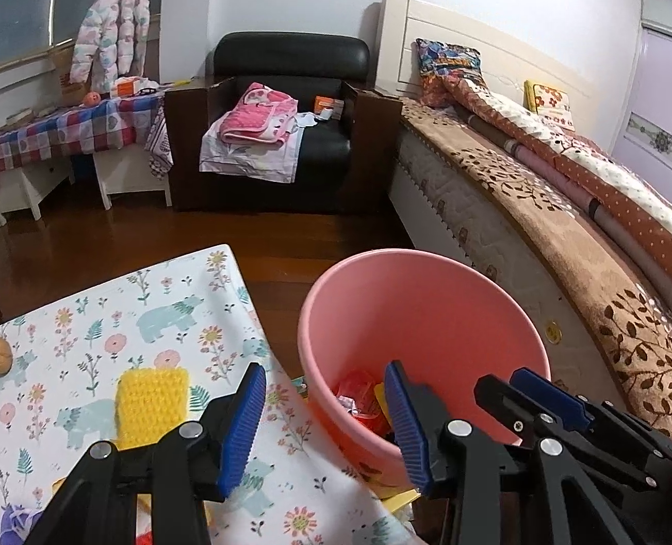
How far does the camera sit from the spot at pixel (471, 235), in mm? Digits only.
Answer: 742
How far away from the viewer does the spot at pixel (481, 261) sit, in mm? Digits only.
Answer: 696
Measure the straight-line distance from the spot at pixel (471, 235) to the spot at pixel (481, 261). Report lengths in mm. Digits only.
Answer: 80
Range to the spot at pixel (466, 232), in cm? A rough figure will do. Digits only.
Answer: 76
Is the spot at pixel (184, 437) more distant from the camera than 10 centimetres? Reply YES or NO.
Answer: NO
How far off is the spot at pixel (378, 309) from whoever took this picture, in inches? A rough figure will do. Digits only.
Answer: 14
